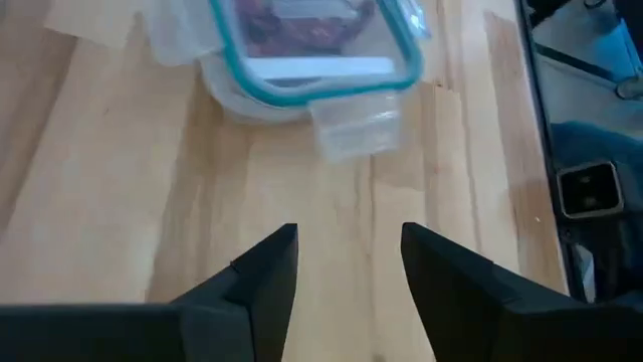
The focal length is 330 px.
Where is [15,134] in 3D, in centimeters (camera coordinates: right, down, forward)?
(-16.5, -2.7, 17.2)

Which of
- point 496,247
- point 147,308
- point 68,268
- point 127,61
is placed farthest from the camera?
point 496,247

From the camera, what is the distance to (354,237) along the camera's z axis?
21.9cm

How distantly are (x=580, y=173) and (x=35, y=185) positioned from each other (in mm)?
382

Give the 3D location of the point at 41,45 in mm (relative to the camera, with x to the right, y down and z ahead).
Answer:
(-167, -82, 190)

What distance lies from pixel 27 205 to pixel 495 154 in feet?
1.08

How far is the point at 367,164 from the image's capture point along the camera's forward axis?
0.24 metres

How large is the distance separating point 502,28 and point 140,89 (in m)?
0.36

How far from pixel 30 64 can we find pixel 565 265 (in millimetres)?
408

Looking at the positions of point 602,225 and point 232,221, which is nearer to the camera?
point 232,221

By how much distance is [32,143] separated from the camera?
0.569 feet

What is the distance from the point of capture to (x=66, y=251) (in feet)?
0.54

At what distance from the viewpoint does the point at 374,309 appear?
0.683 ft

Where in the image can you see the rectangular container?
[302,50]

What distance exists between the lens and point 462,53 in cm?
31.5

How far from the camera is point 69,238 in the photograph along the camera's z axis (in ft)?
0.54

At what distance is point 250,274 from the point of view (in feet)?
0.23

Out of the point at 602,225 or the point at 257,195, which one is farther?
the point at 602,225
